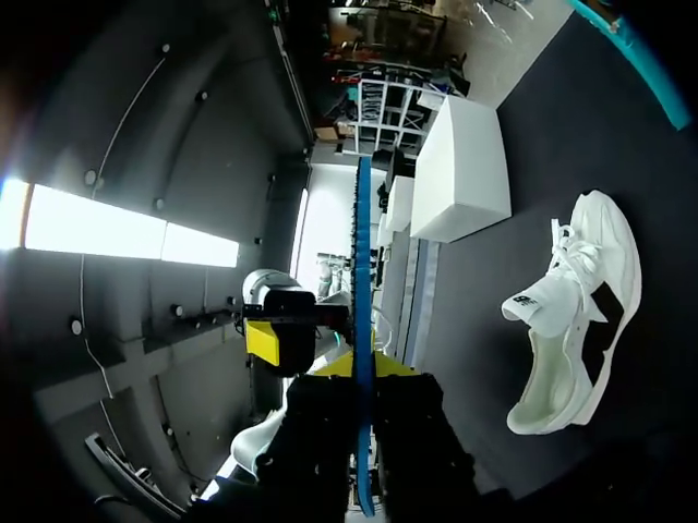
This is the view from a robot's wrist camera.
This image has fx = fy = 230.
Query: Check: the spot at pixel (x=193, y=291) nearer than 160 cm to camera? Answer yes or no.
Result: No
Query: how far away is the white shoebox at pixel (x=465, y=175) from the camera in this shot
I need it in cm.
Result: 39.6 cm
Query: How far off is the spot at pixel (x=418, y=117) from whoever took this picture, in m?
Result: 3.503 m
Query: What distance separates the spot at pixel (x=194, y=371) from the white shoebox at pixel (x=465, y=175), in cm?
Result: 391.5 cm
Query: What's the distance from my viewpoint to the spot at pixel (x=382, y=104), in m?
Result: 2.867 m
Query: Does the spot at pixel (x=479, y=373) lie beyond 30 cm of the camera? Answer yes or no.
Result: Yes
